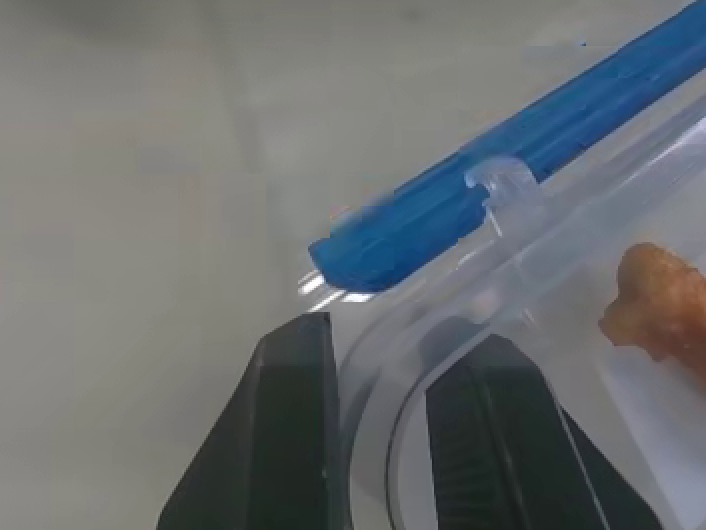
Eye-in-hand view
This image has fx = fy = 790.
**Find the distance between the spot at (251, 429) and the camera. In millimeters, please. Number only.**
72

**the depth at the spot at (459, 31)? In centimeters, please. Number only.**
23.9

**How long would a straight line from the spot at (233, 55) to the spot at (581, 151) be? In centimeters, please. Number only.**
11.9

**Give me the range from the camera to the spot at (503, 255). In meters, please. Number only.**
0.098

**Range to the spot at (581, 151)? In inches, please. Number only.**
4.9

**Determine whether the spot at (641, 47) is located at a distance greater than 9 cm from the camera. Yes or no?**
yes

